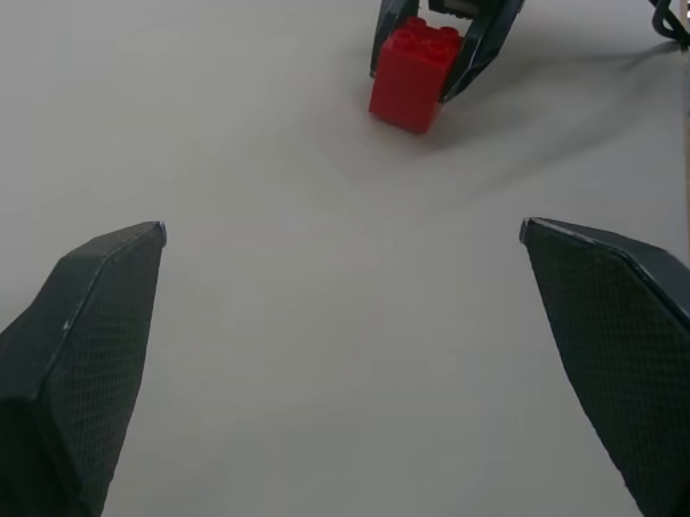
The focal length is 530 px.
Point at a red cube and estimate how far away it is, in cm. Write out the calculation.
Position in the image: (414, 77)
Endpoints: (392, 124), (428, 27)
Size in the image = sqrt((428 - 392)**2 + (124 - 27)**2) = 103 px
Actual size ~ 4.7 cm
Depth = focal length * actual size / size in the image = 530 * 4.7 / 103 = 24.2 cm
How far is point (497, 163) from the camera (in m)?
0.249
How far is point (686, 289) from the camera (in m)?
0.067
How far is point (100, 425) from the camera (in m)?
0.070
